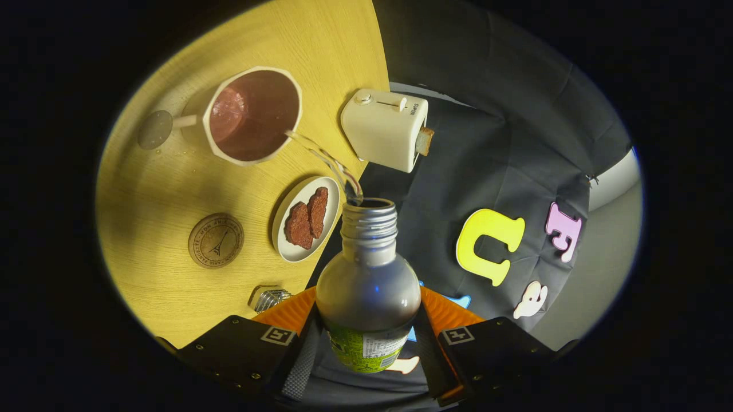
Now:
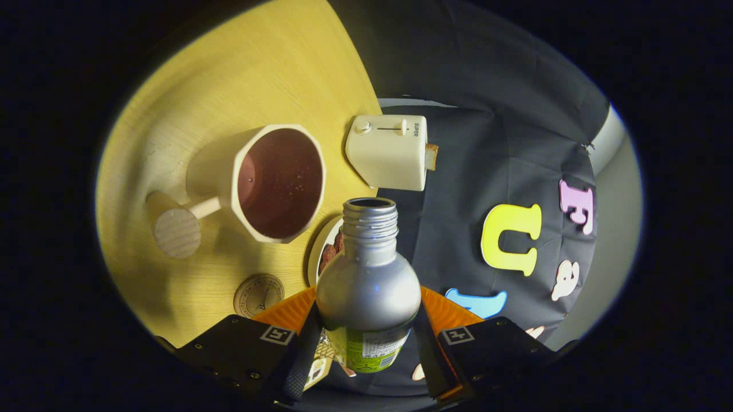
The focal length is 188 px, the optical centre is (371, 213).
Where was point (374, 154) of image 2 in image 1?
[368, 126]
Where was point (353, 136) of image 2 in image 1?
[351, 105]
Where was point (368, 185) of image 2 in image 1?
[357, 157]
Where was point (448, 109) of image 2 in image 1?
[460, 106]
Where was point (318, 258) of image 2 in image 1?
[285, 212]
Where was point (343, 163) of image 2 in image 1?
[336, 128]
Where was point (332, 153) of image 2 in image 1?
[327, 117]
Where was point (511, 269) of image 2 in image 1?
[481, 275]
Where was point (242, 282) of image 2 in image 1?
[202, 219]
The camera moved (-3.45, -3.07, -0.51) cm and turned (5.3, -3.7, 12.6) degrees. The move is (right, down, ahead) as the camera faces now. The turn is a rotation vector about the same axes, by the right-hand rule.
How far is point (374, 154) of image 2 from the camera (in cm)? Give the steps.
Match in image 1: (368, 126)
Lens distortion: too large to triangulate
Depth by eye: about 38.6 cm
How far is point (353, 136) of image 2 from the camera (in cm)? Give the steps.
Match in image 1: (351, 105)
Lens distortion: too large to triangulate
Depth by eye: about 38.9 cm
